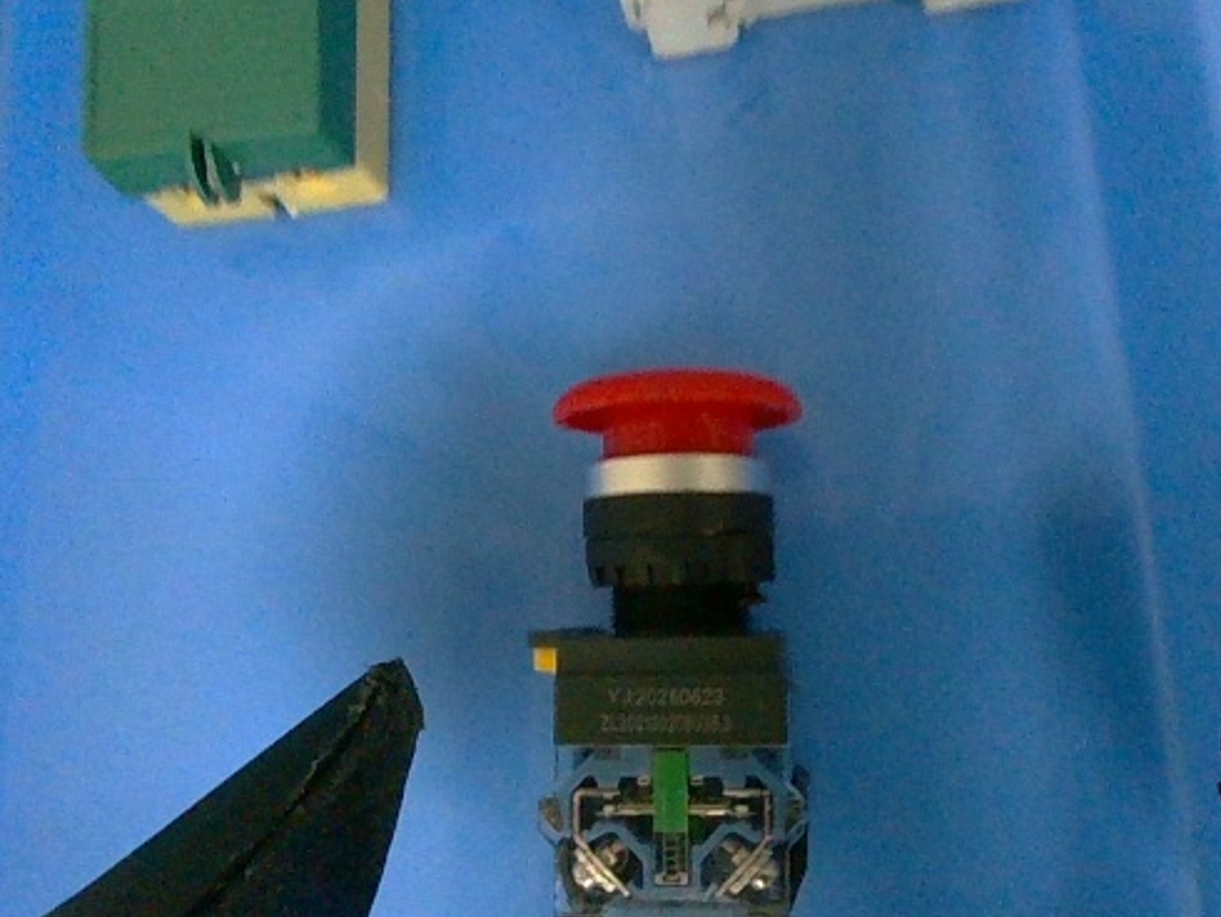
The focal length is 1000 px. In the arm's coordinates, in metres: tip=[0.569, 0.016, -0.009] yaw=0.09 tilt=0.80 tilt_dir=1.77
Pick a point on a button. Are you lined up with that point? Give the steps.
Button: at (671, 676)
Where the gripper would land if lowered straight down: (801, 690)
Offset right in the picture ≈ -0.017 m
Offset up in the picture ≈ 0.002 m
Picture right, in the arm's axes = (cos(yaw), sin(yaw)) = (cos(0.09), sin(0.09)) = (0.996, 0.090)
Picture up, in the arm's axes = (-sin(yaw), cos(yaw)) = (-0.090, 0.996)
Move = offset right × picture right + offset up × picture up = -0.017 × (0.996, 0.090) + 0.002 × (-0.090, 0.996) = (-0.017, 0.000) m
Goal = tip + move = (0.569, 0.016) + (-0.017, 0.000) = (0.552, 0.016) m
Length of the move = √((-0.017)² + 0.000²) = 0.017 m
Lined up (within 0.02 m)? 0.017 < 0.02, so yes
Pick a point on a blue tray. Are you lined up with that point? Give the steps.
Blue tray: at (1037, 477)
Where the gripper would land if lowered straight down: (801, 690)
Offset right in the picture ≈ 0.040 m
Offset up in the picture ≈ 0.037 m
Picture right, in the arm's axes = (cos(yaw), sin(yaw)) = (cos(0.09), sin(0.09)) = (0.996, 0.090)
Picture up, in the arm's axes = (-sin(yaw), cos(yaw)) = (-0.090, 0.996)
Move = offset right × picture right + offset up × picture up = 0.040 × (0.996, 0.090) + 0.037 × (-0.090, 0.996) = (0.037, 0.040) m
Goal = tip + move = (0.569, 0.016) + (0.037, 0.040) = (0.606, 0.056) m
Length of the move = √(0.037² + 0.040²) = 0.054 m
Lined up (within 0.02 m)? 0.054 ≥ 0.02, so no
